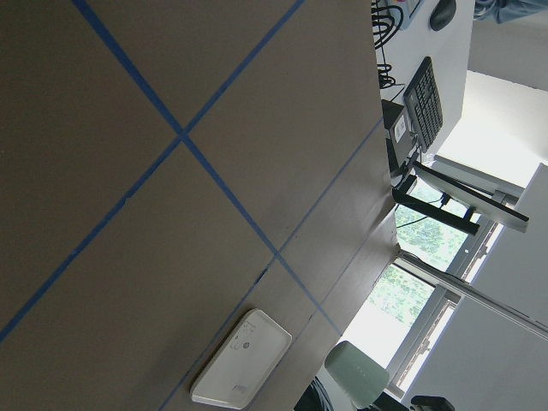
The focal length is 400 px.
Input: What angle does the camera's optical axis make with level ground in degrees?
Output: 32
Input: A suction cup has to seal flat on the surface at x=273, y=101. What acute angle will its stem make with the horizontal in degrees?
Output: 90
